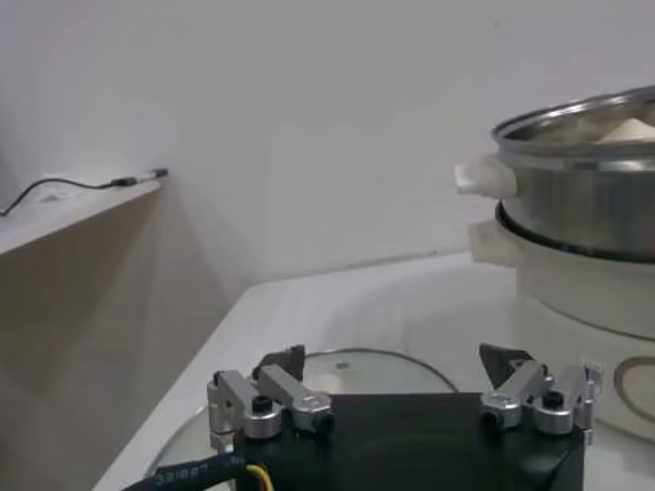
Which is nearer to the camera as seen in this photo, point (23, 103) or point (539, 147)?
point (539, 147)

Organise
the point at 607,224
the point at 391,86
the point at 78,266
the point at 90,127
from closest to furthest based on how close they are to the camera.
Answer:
the point at 607,224
the point at 391,86
the point at 90,127
the point at 78,266

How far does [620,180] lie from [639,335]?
10.7cm

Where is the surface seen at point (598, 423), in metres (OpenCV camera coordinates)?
(0.212, 0.140, 0.321)

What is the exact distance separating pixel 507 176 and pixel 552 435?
0.220 m

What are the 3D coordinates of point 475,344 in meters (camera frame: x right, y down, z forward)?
(0.160, 0.107, 0.458)

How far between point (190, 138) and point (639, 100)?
616 mm

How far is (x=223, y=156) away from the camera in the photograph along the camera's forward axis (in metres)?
0.724

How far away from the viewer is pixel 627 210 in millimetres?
237

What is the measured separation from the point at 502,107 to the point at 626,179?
0.431 m

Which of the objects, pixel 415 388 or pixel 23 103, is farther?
pixel 23 103

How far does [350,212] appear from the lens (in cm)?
71.7

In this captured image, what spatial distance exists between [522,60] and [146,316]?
774 mm

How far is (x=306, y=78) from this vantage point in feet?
2.159

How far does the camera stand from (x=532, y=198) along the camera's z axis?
302 mm

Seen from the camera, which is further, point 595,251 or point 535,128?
point 535,128

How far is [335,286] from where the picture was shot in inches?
27.15

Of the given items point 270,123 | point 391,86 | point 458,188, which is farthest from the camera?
point 270,123

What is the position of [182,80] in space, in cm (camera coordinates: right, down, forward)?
(-22.0, -25.1, 69.4)

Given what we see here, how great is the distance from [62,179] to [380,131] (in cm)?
51.4

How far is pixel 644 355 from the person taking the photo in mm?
264

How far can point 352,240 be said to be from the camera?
2.402ft

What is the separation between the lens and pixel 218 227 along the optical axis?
76.7cm
